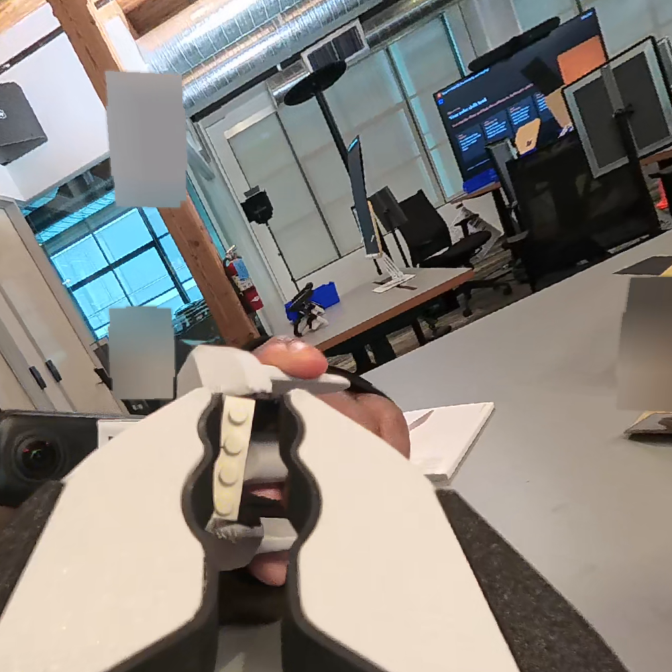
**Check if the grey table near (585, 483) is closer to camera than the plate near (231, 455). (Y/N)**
N

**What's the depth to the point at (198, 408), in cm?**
11.2

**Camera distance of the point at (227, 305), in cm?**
313.6

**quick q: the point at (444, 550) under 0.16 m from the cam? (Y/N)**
Y

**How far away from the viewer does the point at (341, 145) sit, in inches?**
142.1

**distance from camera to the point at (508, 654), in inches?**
2.6

